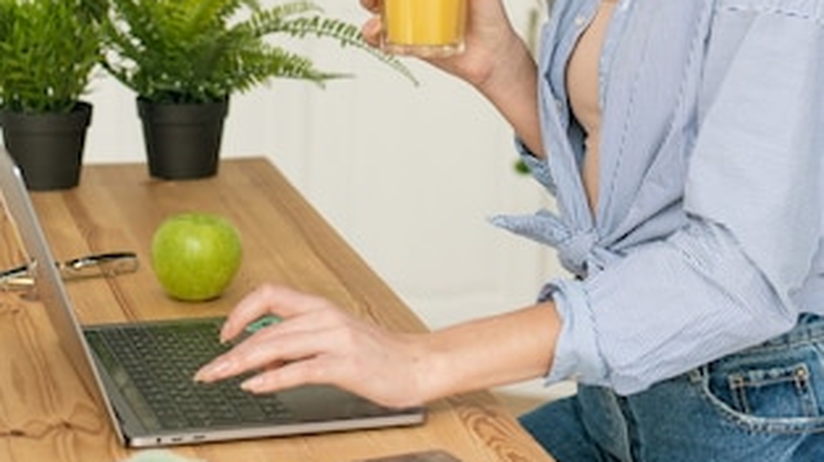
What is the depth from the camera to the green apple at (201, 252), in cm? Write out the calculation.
Edges: (149, 256), (242, 256)
Actual span across the line of sight ≈ 8.2 cm
Span in pixels = 242 − 149 = 93 px
Focal length ≈ 2110 px
Distance = focal length × actual span / span in pixels = 2110 × 8.2 / 93 = 186.0 cm
